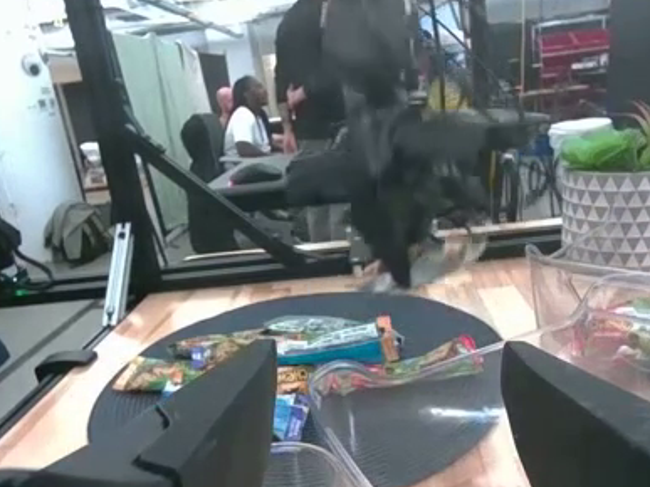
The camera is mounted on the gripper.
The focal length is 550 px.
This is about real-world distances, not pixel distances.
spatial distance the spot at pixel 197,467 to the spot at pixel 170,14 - 439 cm
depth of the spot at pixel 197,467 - 6 cm
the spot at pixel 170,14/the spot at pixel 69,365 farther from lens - The spot at pixel 170,14
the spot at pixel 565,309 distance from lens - 46 cm
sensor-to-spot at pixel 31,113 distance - 367 cm
